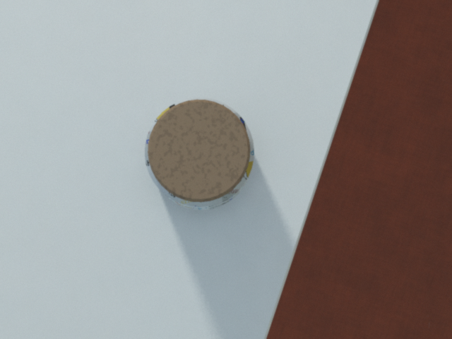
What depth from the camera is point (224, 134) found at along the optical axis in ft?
3.368

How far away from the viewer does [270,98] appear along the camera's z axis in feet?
3.748

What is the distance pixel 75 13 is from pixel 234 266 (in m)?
0.259

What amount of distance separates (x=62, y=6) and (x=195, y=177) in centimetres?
22.5

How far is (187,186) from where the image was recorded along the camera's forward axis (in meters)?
1.024

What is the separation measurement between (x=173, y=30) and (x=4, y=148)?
178 mm

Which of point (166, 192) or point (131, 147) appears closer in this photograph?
point (166, 192)

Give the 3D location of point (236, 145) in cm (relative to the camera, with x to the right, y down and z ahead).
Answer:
(0.9, -1.9, 102.6)

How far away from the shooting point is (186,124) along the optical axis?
1.027 metres

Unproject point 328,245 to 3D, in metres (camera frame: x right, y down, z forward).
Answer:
(0.154, 0.114, 1.982)

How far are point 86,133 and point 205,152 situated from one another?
0.513ft

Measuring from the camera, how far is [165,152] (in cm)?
102.6

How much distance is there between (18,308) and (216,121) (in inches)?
10.01

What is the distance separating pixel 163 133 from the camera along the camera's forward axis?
1.026 meters

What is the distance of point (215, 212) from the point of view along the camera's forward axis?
3.729ft

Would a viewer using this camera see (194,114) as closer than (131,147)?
Yes

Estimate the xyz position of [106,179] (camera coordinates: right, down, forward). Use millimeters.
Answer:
(-103, 9, 1138)

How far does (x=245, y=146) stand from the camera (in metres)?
1.026

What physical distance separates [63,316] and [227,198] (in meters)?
0.194

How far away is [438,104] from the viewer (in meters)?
1.995

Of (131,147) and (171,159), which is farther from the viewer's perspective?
(131,147)
